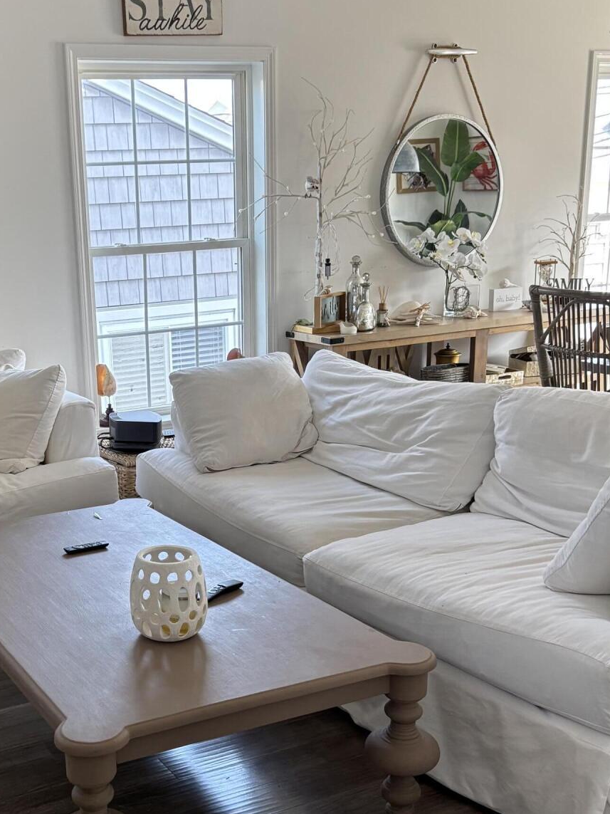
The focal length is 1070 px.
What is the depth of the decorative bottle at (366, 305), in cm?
526.8
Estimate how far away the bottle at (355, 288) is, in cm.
535.2
